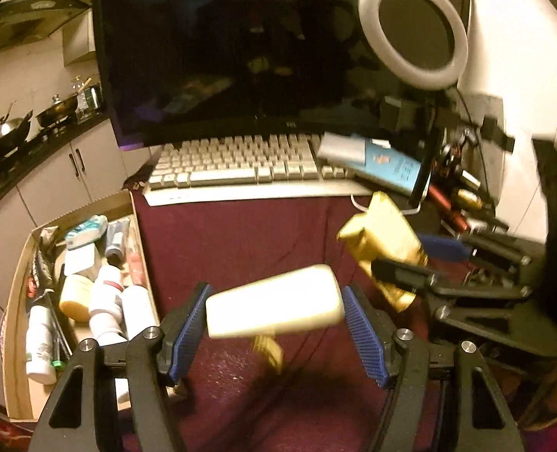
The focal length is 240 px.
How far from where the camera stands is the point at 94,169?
3.231 feet

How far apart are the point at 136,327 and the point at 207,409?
87mm

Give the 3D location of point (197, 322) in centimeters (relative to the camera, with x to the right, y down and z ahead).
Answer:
(-3.4, 4.0, 9.0)

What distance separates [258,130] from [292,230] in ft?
0.766

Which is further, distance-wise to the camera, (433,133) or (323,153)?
(323,153)

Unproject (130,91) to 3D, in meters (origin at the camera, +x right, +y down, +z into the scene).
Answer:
(-0.276, -0.253, 0.328)

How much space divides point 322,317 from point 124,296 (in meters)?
0.183

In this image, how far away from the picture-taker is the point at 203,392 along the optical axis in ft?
0.479

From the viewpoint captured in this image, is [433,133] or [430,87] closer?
[430,87]

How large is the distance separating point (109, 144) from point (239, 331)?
4.893 ft

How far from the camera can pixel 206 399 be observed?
142 mm

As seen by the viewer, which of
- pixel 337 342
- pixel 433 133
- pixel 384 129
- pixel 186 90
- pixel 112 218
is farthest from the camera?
pixel 384 129

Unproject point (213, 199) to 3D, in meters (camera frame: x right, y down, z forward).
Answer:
(-0.098, -0.040, 0.347)

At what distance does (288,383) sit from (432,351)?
0.130 meters

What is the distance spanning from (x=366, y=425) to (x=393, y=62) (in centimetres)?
33.7

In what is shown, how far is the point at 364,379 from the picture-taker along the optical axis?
6.12 inches

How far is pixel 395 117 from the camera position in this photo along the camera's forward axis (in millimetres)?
176

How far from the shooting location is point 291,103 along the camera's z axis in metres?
0.395

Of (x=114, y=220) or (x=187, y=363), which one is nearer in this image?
(x=187, y=363)

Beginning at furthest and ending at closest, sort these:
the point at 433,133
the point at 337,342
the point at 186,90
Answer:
the point at 186,90
the point at 433,133
the point at 337,342

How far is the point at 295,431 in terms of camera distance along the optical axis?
124 millimetres

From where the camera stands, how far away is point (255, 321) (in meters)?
0.094

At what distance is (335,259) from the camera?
262mm
